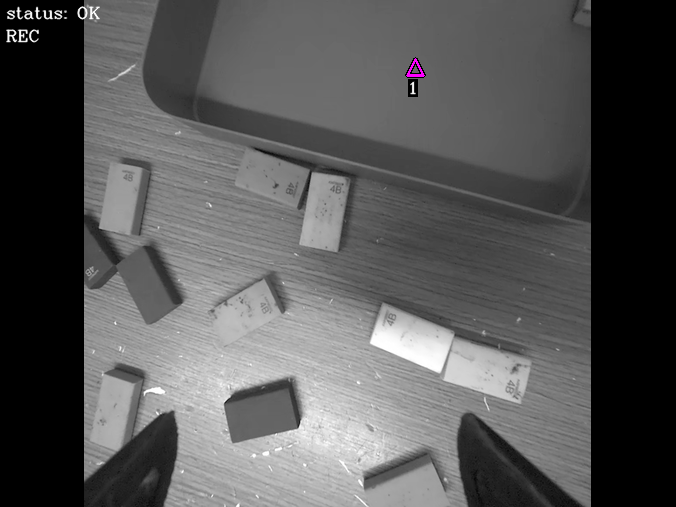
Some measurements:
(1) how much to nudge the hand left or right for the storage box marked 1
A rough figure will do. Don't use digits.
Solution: Right: fifty-five millimetres.
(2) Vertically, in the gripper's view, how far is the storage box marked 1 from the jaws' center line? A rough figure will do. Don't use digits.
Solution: Up: one hundred eight millimetres.
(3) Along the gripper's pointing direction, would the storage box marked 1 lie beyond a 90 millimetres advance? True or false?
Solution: True.
